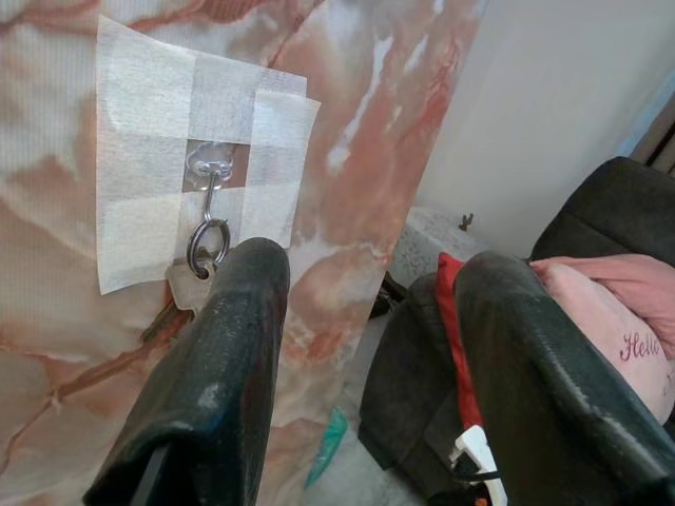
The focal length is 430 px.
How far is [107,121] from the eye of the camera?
145mm

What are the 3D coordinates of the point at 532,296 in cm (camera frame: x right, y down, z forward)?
(3.4, 0.9, 7.5)

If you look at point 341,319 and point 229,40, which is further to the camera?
point 341,319

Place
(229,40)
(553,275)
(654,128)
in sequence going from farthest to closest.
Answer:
(654,128)
(553,275)
(229,40)

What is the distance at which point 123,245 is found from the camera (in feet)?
0.562

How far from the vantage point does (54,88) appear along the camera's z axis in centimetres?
13.1

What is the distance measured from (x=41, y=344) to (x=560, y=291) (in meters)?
0.862

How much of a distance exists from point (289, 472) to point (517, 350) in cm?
38.0

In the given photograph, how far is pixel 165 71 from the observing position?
149 mm

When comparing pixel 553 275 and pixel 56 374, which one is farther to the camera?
pixel 553 275

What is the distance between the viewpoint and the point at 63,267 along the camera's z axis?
0.160 m

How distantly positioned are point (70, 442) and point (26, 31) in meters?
0.182

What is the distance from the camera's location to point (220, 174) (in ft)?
0.608

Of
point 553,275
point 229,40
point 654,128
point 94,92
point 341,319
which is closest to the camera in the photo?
point 94,92

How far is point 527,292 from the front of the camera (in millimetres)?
77

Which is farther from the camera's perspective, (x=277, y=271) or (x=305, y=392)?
(x=305, y=392)

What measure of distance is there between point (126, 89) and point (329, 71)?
0.091m

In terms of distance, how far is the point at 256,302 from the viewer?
0.071m

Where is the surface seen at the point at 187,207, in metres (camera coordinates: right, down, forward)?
(-0.065, -0.018, 0.182)

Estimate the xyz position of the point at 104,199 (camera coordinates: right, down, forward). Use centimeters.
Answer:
(-8.7, -1.8, 15.7)

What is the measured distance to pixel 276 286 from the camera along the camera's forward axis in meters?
0.084

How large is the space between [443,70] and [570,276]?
725 mm

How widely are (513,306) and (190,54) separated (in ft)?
0.456
